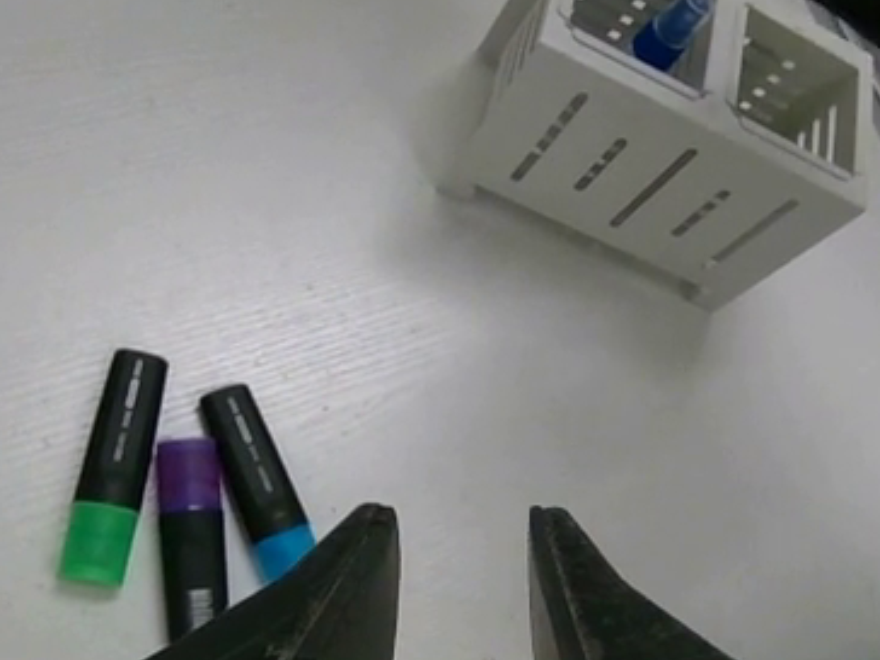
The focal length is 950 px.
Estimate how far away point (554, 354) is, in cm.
52.5
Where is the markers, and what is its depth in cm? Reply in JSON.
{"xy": [189, 491], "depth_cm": 40.6}
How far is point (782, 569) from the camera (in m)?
0.546
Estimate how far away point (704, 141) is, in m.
0.449
